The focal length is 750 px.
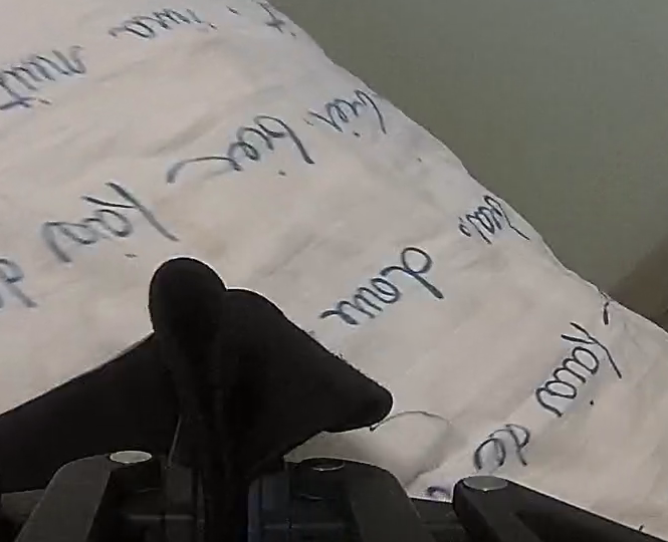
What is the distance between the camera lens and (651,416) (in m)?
0.27

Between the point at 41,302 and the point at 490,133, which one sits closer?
the point at 41,302

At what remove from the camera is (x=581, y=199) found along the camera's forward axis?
0.55m

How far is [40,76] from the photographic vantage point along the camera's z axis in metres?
0.24

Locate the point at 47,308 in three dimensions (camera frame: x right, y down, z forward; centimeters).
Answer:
(-7.7, 1.0, 19.1)

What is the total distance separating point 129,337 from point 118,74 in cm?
10.7

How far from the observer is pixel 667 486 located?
0.837ft

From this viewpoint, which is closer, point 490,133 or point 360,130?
point 360,130

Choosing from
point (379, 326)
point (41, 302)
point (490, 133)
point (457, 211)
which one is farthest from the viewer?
point (490, 133)

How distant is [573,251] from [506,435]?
1.213ft

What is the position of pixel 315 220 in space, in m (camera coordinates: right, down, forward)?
(-0.006, -0.017, 0.250)

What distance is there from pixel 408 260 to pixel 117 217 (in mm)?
100

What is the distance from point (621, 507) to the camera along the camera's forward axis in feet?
0.79

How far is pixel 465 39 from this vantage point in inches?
21.48

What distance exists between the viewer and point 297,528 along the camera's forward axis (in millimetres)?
100

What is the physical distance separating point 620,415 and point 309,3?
0.47 m

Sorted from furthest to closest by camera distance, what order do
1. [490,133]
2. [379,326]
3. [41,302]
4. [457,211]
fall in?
[490,133]
[457,211]
[379,326]
[41,302]

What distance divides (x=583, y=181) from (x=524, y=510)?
486 millimetres

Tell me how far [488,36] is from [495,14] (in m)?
0.02

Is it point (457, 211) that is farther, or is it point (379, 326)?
point (457, 211)

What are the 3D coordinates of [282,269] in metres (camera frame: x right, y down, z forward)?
(-0.016, 0.000, 0.233)

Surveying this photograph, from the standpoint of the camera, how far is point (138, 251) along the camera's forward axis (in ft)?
0.70

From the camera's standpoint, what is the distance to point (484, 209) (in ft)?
0.96
